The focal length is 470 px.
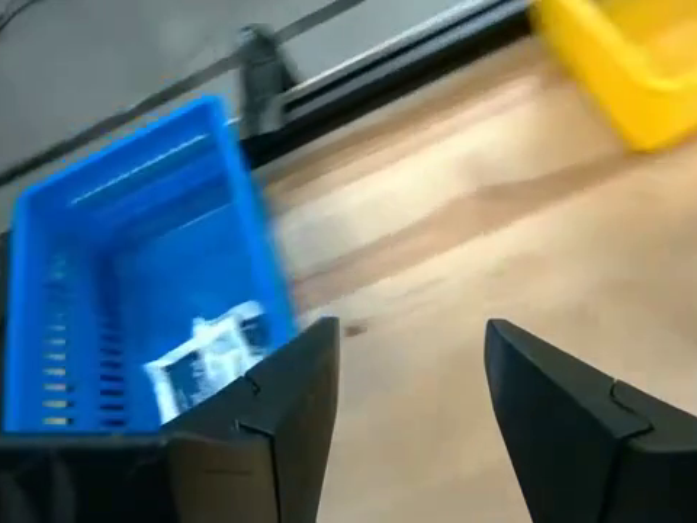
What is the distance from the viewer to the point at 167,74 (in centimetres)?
173.9

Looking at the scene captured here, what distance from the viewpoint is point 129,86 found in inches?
70.04

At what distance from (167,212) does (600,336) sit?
0.708ft

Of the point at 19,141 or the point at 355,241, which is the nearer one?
the point at 355,241

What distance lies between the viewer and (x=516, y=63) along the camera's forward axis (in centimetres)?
24.2

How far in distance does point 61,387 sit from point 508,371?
0.623 ft

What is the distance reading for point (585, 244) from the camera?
19.2 cm

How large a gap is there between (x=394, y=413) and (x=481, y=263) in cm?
7.3

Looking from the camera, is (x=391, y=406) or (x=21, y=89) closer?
(x=391, y=406)

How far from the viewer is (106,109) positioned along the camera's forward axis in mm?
1760

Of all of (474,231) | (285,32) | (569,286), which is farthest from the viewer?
(285,32)

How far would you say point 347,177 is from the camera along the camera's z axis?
24.4cm

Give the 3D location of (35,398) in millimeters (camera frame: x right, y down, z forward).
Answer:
(-121, 53, 186)

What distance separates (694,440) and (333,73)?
9.68 inches

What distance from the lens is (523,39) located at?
0.811 ft

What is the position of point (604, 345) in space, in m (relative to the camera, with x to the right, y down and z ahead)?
(0.098, 0.032, 0.174)

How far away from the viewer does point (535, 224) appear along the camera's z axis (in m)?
0.20
